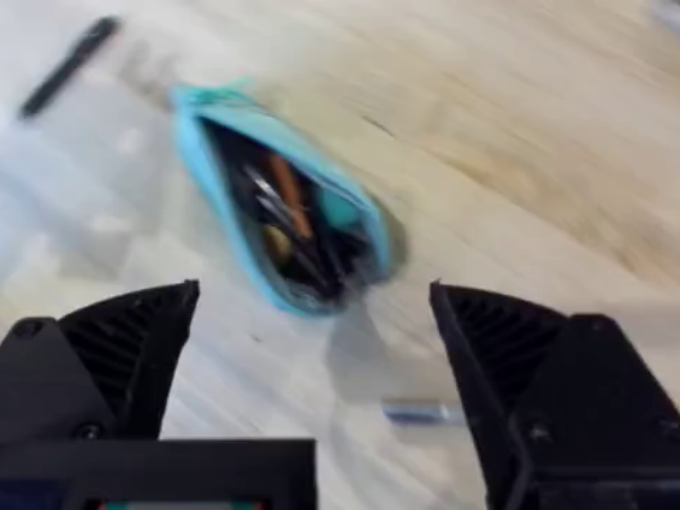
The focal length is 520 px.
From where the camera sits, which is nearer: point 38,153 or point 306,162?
point 306,162

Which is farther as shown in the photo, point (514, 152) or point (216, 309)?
point (216, 309)

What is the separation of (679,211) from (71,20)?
1.915 ft

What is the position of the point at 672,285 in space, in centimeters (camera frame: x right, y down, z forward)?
(24.2, 2.2, 39.4)

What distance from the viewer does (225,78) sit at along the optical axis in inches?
18.84

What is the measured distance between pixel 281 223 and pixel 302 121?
0.346 ft

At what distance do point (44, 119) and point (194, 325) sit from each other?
272 millimetres

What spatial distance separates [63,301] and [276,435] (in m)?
0.25

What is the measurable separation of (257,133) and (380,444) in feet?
0.86

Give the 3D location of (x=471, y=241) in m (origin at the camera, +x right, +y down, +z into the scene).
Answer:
(0.104, -0.011, 0.423)

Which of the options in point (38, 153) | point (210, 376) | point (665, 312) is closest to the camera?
point (665, 312)

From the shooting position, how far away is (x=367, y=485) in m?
0.42

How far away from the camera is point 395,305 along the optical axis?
429mm

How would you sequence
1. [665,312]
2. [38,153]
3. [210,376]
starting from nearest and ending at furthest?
[665,312] < [210,376] < [38,153]

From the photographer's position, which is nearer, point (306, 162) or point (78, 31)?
point (306, 162)

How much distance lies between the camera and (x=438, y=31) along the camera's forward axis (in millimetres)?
444

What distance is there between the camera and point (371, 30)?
455mm

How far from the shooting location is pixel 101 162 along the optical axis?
0.50 m

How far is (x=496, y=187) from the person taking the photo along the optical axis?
0.42m

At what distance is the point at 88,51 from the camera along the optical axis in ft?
1.68

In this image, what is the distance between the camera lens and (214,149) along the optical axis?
378 mm

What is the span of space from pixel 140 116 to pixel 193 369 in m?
0.25

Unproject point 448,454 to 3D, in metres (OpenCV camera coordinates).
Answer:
(0.084, 0.155, 0.412)
